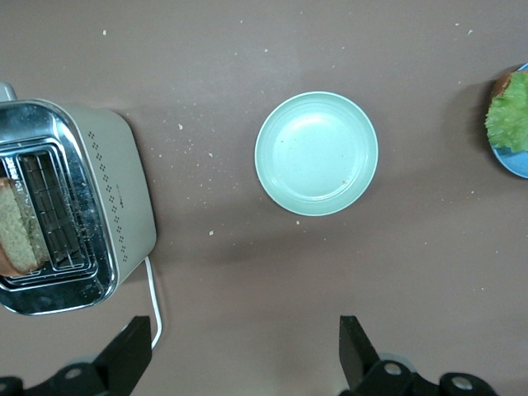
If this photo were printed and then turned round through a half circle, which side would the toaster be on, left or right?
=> right
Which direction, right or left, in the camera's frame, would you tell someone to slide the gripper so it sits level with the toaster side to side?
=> left
